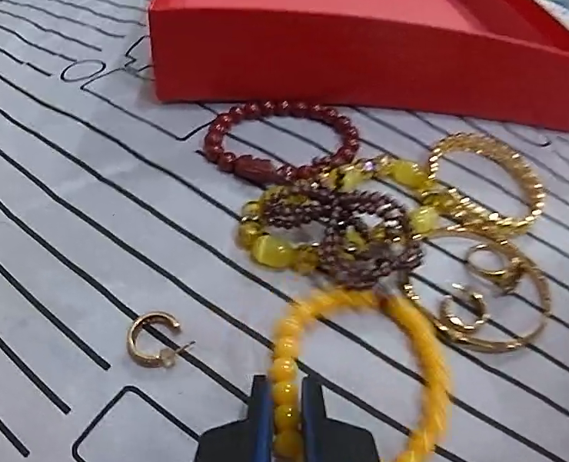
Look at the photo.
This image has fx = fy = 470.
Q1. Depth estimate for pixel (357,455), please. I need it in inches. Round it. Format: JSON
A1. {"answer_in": 3}

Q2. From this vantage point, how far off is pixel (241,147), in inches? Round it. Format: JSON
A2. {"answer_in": 8}

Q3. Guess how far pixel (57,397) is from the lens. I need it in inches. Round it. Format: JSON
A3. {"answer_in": 5}

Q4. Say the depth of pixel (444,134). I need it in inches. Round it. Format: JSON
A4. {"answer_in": 9}

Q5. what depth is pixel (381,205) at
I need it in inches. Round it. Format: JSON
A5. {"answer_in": 7}

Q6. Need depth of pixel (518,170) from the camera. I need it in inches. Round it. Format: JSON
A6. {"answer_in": 8}

